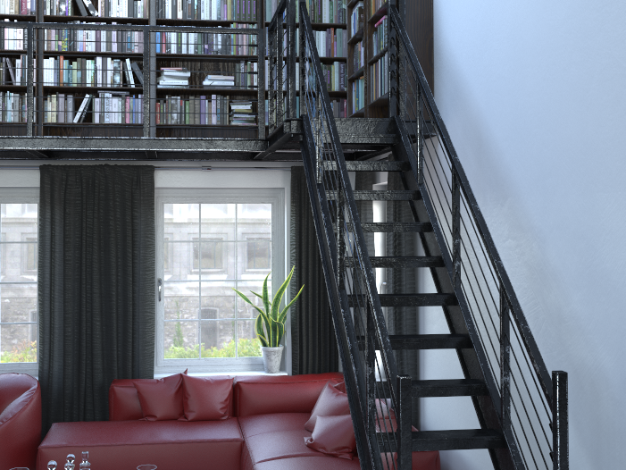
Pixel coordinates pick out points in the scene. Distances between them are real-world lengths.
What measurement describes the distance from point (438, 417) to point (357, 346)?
1808 millimetres

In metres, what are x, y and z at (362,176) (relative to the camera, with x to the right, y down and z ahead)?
(0.40, -0.48, 6.48)

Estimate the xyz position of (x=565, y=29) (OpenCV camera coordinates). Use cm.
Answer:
(105, -86, 334)

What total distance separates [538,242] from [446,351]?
1.40 metres

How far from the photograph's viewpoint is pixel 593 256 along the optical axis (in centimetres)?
316

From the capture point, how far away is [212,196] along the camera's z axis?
6.88 m

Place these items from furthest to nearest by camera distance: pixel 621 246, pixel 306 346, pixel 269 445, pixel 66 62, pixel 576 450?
pixel 306 346
pixel 66 62
pixel 269 445
pixel 576 450
pixel 621 246

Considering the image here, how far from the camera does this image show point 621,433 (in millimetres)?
2993

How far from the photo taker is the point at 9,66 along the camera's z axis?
619cm

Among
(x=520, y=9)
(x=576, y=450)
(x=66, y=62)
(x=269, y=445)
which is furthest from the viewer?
(x=66, y=62)

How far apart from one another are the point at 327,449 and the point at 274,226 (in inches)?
91.0

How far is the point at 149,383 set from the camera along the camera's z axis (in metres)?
6.17

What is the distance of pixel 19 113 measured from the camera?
20.3 feet

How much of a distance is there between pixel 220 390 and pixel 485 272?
278cm

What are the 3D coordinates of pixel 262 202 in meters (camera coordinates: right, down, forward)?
(-0.44, -0.29, 6.95)

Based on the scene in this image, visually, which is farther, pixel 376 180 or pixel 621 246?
pixel 376 180

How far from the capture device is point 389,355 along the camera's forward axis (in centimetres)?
293

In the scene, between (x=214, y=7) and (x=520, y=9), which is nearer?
(x=520, y=9)

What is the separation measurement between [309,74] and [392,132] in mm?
1993

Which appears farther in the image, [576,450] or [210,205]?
[210,205]

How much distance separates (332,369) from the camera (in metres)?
6.83

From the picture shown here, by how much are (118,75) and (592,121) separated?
14.0ft

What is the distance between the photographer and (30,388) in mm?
6007
